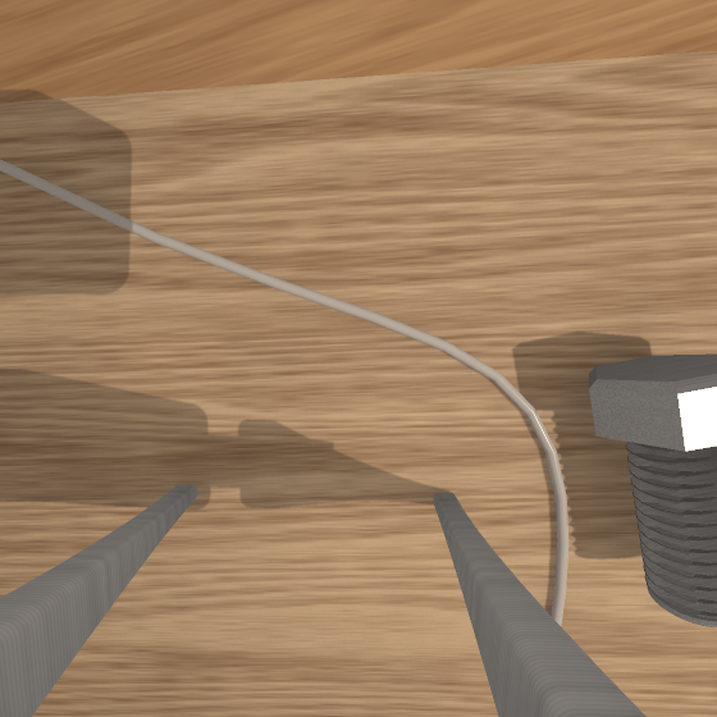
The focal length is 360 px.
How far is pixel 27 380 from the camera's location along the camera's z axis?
0.375 feet

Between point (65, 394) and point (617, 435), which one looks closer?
point (617, 435)

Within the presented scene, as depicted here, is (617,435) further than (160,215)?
No

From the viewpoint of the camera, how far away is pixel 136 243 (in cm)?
10.8

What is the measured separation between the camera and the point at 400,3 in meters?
0.101

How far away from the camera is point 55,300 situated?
111mm

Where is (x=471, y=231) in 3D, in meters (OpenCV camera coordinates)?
(0.032, -0.036, 0.103)

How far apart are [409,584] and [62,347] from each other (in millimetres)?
131

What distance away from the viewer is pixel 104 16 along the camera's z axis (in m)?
0.105

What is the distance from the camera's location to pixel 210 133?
10.4cm

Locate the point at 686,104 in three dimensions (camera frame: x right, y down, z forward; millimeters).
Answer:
(88, -68, 98)

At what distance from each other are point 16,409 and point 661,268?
0.651 ft

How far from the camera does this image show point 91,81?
0.350 ft

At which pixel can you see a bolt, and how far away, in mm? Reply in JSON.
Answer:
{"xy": [666, 476], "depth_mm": 88}

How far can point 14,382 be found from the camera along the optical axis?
114 millimetres

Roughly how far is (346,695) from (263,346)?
0.387 feet

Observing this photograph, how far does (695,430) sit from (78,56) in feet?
0.611
